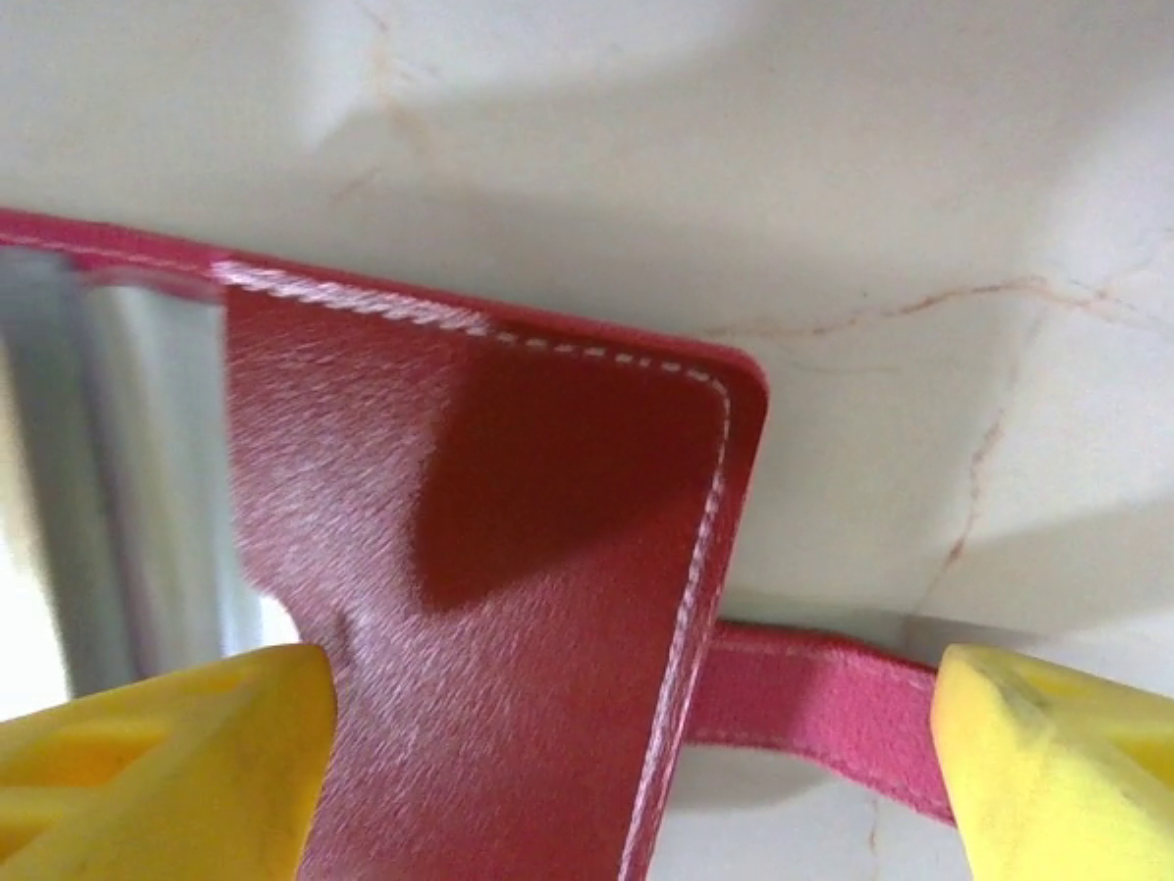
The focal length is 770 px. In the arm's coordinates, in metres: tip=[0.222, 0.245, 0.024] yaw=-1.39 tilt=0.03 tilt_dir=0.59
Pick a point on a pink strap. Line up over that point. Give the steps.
Pink strap: pixel (827, 699)
Where the gripper would land: (635, 663)
Offset right in the picture ≈ 0.027 m
Offset up in the picture ≈ -0.010 m
Picture right, in the arm's axes = (cos(yaw), sin(yaw)) = (cos(-1.39), sin(-1.39)) = (0.180, -0.984)
Picture up, in the arm's axes = (-sin(yaw), cos(yaw)) = (0.984, 0.180)
Move = offset right × picture right + offset up × picture up = 0.027 × (0.180, -0.984) + (-0.010) × (0.984, 0.180) = (-0.005, -0.028) m
Goal = tip + move = (0.222, 0.245) + (-0.005, -0.028) = (0.217, 0.217) m
Length of the move = √((-0.005)² + (-0.028)²) = 0.028 m
Lined up already (within 0.02 m)? 0.028 ≥ 0.02, so no
